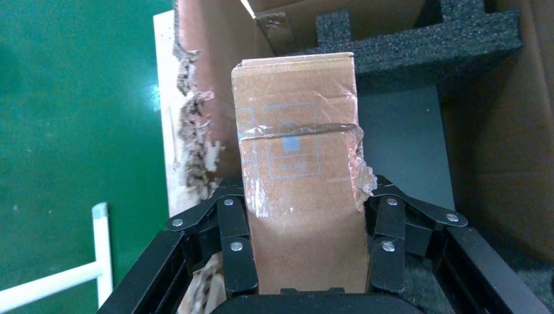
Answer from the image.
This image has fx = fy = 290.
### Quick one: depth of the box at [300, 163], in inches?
5.3

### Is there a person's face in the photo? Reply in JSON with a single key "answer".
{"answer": "no"}

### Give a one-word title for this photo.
Gripping

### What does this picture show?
A black gripper holds a worn, taped brown cardboard box above a larger open cardboard box with dark grey foam inside, beside a green surface.

